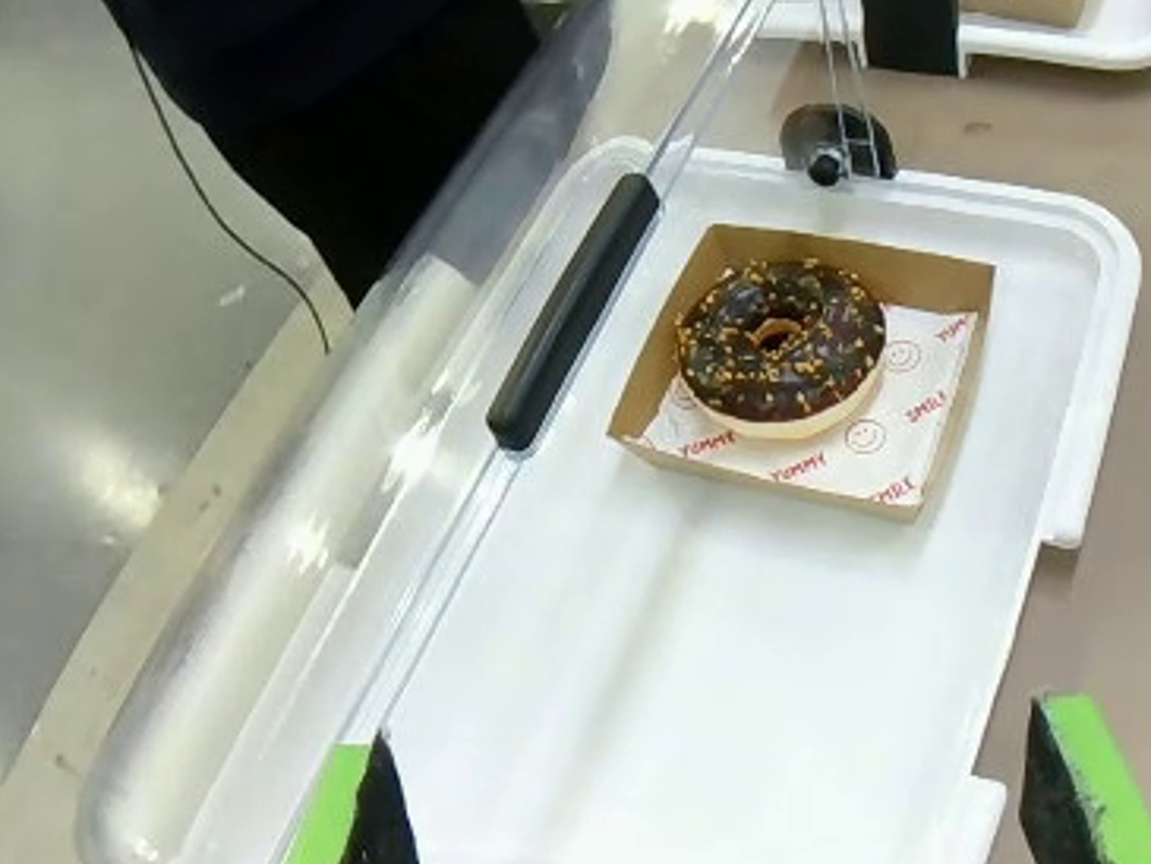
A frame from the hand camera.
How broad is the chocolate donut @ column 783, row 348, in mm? ~90 millimetres
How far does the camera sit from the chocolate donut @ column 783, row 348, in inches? ~19.3 inches
